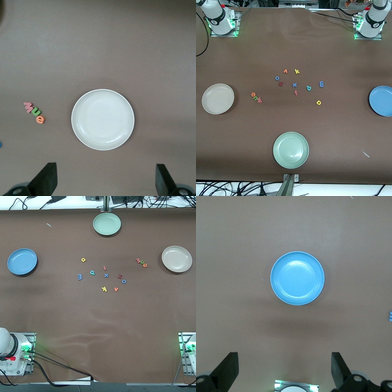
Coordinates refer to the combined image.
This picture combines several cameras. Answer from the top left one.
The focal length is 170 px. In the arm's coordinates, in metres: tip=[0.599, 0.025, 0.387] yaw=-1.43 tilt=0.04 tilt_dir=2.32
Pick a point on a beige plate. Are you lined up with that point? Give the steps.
Beige plate: at (102, 119)
Spot straight below the gripper: (118, 107)
Offset right in the image ~ -0.051 m
Offset up in the image ~ -0.037 m
Image right, in the arm's axes = (cos(yaw), sin(yaw)) = (cos(-1.43), sin(-1.43)) = (0.140, -0.990)
Image up, in the arm's axes = (-sin(yaw), cos(yaw)) = (0.990, 0.140)
Move = offset right * image right + offset up * image up = -0.051 * (0.140, -0.990) + (-0.037) * (0.990, 0.140) = (-0.044, 0.045) m
Goal = tip + move = (0.599, 0.025) + (-0.044, 0.045) = (0.555, 0.070) m
Length of the move = sqrt((-0.044)**2 + 0.045**2) = 0.063 m
Lined up (within 0.02 m)? 0.063 >= 0.02, so no
